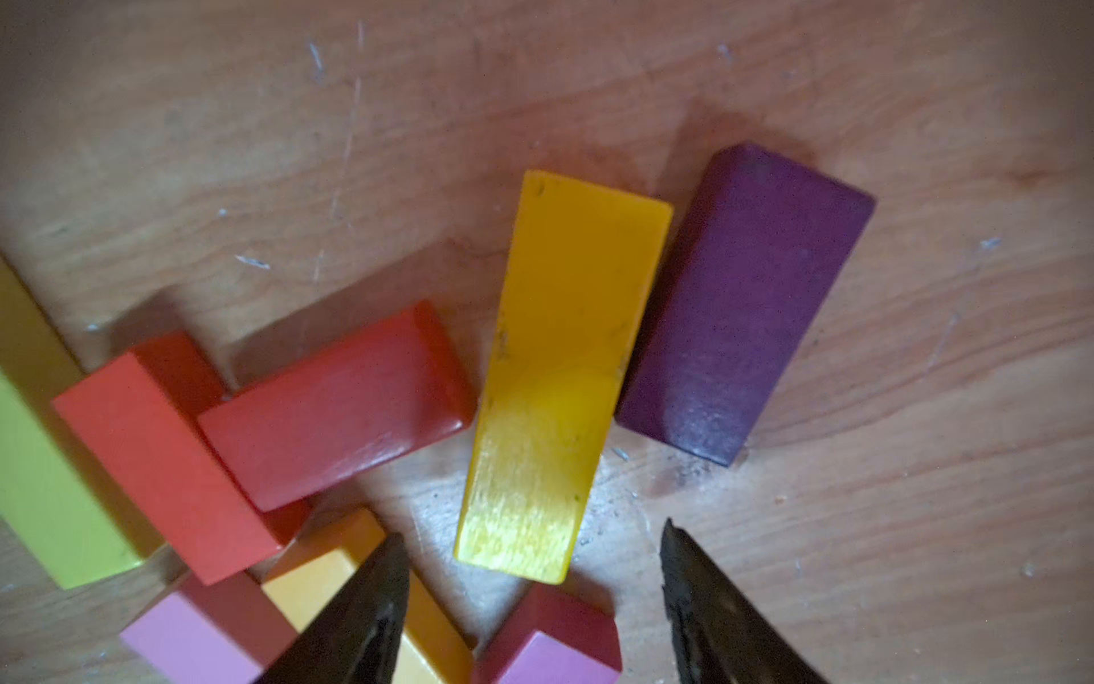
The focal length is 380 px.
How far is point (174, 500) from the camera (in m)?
0.101
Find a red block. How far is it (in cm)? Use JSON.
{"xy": [134, 407], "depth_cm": 9.5}
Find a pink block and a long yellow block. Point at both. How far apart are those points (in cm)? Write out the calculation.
Pink block: at (556, 642), depth ≈ 10.6 cm
Long yellow block: at (590, 231), depth ≈ 7.4 cm
Gap in the image plane ≈ 9.8 cm
Depth gap = 10.6 - 7.4 = 3.2 cm
Total distance = sqrt(gap in the image plane^2 + depth gap^2) = sqrt(9.8^2 + 3.2^2) = 10.3 cm
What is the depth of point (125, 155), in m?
0.094
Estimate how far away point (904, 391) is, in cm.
9.9
